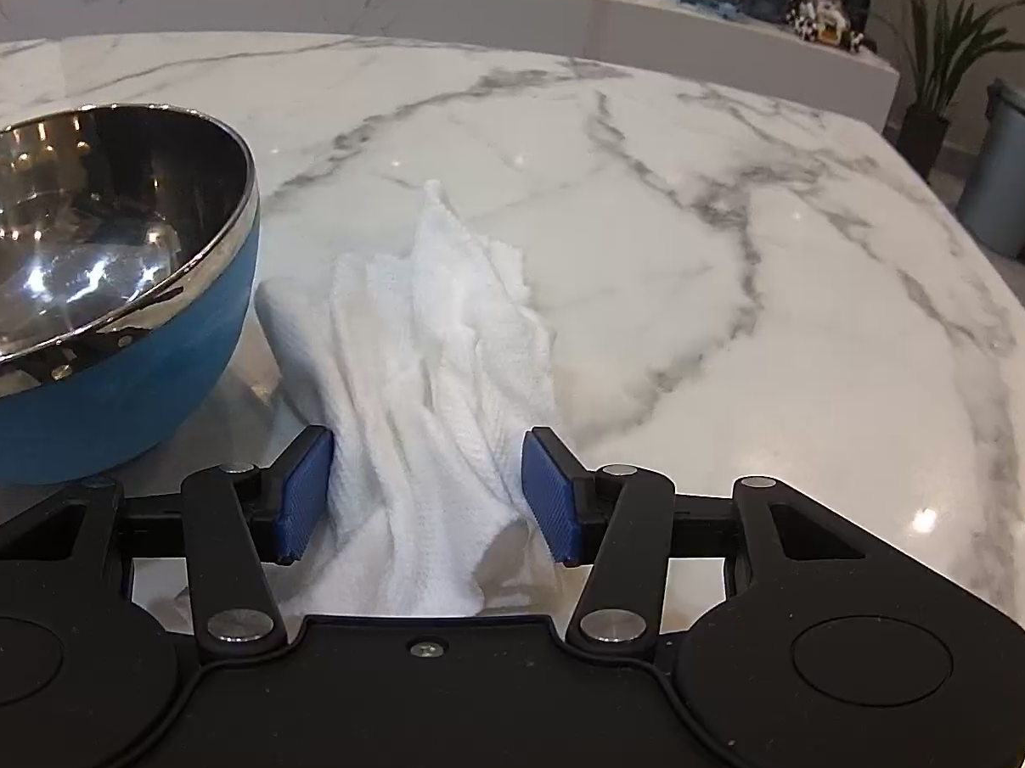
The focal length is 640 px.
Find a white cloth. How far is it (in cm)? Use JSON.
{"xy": [420, 354], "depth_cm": 14.6}
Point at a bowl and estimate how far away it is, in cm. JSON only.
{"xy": [94, 238], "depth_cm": 18.0}
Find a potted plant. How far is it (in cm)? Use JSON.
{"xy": [943, 43], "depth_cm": 111.4}
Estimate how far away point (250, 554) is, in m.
0.07
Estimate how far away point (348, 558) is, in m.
0.12
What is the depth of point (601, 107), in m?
0.41
